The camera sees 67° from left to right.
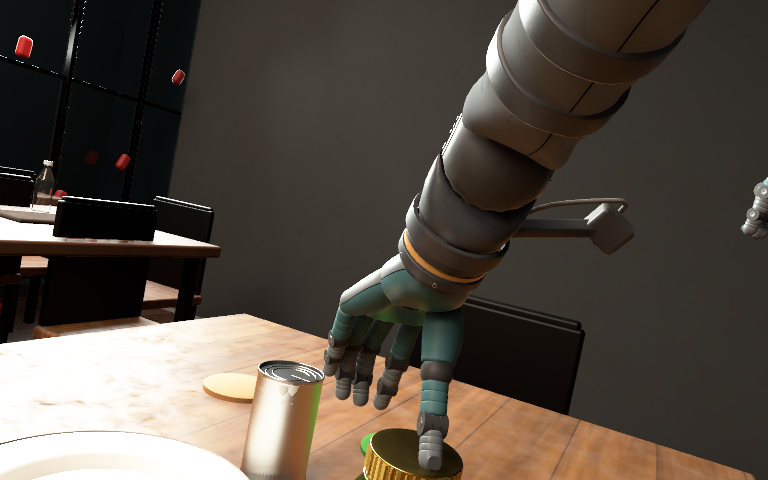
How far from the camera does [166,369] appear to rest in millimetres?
835

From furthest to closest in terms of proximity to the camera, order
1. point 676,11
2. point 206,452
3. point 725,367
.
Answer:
point 725,367 → point 206,452 → point 676,11

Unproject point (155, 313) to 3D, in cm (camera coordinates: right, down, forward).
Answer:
(-163.3, 52.5, 411.3)

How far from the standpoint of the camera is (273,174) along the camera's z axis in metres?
4.01

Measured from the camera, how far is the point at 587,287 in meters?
3.09

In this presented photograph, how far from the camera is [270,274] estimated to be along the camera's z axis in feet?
13.10

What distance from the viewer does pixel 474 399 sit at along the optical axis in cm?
97.4

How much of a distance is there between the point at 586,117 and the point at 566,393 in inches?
41.62

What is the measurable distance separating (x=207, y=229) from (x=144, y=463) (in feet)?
7.71

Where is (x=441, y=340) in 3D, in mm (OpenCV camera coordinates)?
(39, 68, 392)

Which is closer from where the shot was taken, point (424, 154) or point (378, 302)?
point (378, 302)

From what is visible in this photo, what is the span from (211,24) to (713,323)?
3839 mm

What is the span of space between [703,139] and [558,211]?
2.564 feet

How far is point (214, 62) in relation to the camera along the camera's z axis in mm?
4277

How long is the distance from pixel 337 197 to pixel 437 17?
4.201 feet

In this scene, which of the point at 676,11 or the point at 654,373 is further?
the point at 654,373

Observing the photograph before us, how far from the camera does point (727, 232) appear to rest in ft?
9.26

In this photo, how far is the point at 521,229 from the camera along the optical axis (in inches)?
14.24

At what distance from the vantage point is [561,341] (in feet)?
3.92

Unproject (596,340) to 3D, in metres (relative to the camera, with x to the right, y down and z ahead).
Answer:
(1.131, 0.535, 3.063)

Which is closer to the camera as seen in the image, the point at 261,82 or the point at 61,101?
the point at 61,101

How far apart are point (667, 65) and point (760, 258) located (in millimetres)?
1065

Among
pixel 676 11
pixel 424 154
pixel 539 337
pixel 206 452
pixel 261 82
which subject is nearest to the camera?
pixel 676 11
